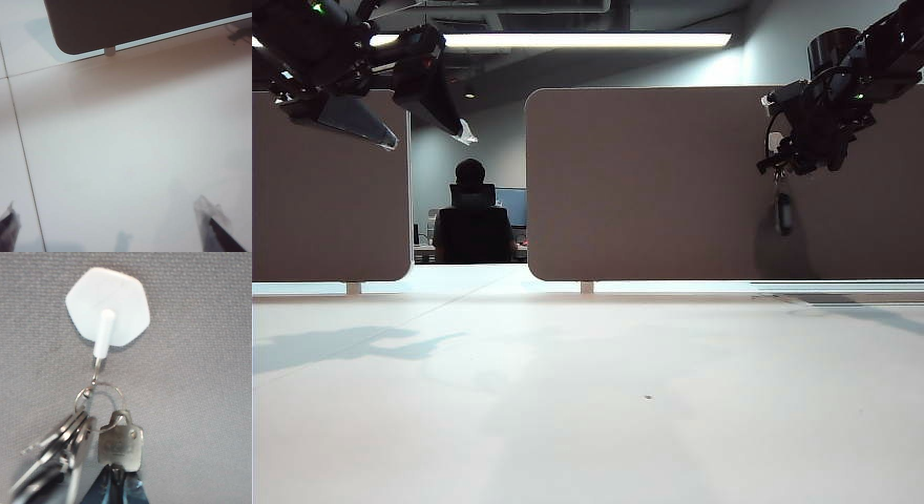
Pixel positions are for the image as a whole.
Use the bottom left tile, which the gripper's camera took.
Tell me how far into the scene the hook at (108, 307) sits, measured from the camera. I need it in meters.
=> 0.096 meters.
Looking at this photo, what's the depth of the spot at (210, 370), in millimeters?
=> 115 millimeters.
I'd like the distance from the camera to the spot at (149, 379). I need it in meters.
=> 0.121 meters.
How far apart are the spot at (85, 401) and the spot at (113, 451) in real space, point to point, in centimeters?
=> 4.4 centimeters.
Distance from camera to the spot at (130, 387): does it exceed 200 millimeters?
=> No.
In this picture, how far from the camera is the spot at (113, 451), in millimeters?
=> 96 millimeters.
